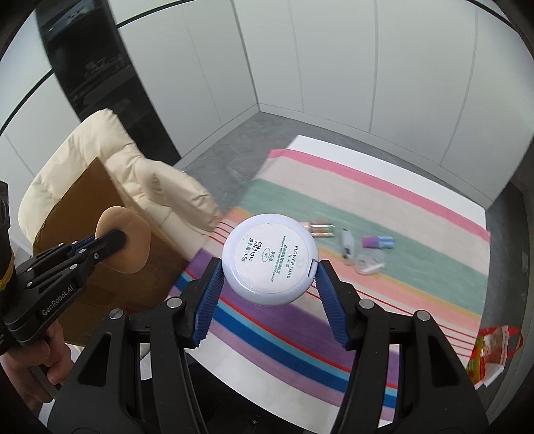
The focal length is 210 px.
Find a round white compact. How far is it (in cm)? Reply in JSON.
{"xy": [269, 253], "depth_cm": 11.2}
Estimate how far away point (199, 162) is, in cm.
129.0
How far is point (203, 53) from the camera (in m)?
0.924
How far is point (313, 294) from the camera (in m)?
0.290
